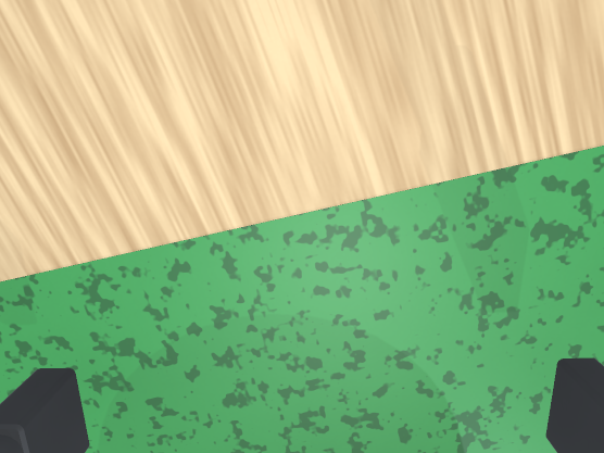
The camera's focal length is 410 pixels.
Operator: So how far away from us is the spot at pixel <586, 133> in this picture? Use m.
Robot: 0.077 meters, roughly.
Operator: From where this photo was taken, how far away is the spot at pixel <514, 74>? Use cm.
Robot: Roughly 7.5 centimeters.
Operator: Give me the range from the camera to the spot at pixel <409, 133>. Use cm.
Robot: The camera is 7.8 centimeters from the spot at pixel <409, 133>.
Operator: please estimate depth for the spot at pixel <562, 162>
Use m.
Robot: 0.079 meters.
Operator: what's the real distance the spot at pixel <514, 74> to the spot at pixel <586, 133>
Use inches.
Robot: My estimate is 0.7 inches.
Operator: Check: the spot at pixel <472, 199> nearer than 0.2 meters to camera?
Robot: yep
